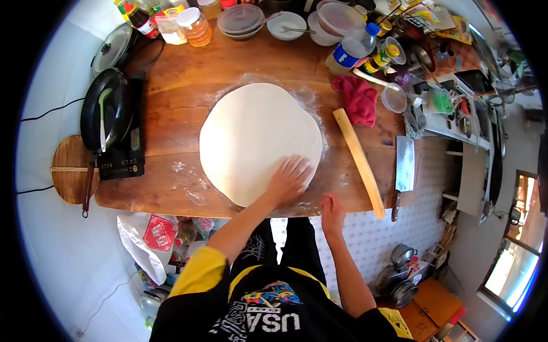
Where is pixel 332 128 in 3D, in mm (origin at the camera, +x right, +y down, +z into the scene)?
(151, -147, 530)

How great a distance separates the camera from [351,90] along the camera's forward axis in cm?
50.0

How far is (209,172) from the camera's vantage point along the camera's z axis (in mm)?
510

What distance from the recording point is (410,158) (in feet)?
1.908

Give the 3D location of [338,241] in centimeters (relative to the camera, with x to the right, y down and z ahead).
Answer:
(13.9, 17.1, 41.3)

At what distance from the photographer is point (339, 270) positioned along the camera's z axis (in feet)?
1.226

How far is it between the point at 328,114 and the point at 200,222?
1014 mm

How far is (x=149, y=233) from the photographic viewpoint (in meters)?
0.659

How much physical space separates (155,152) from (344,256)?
65.7 cm

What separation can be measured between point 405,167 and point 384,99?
0.923 feet

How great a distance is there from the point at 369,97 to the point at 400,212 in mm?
1330

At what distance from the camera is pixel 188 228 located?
40.96 inches

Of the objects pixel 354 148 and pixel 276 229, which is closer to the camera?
pixel 354 148

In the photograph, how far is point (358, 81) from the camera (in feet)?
1.638

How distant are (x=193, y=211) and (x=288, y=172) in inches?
13.68

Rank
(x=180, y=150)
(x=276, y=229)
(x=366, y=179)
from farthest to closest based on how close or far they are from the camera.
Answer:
(x=276, y=229) → (x=366, y=179) → (x=180, y=150)

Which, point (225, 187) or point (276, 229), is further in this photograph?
point (276, 229)

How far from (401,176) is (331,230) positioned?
400mm

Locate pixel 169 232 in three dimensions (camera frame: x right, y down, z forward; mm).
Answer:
(-620, 310, 759)

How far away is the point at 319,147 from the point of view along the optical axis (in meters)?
0.534

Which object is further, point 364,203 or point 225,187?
point 364,203

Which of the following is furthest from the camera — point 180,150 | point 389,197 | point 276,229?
point 276,229

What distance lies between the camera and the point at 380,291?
4.719 feet
